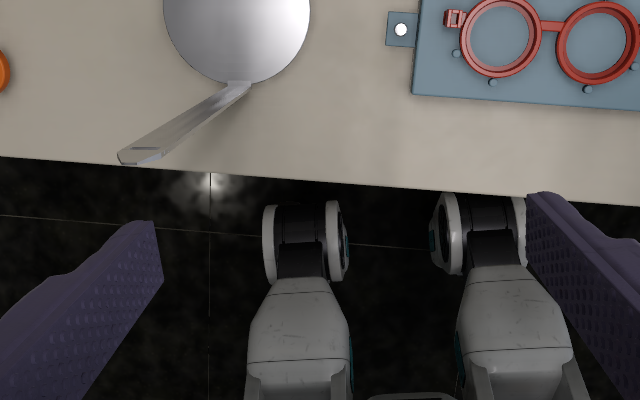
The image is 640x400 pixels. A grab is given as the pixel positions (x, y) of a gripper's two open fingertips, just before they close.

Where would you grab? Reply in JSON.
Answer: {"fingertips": [[152, 114], [156, 172]]}

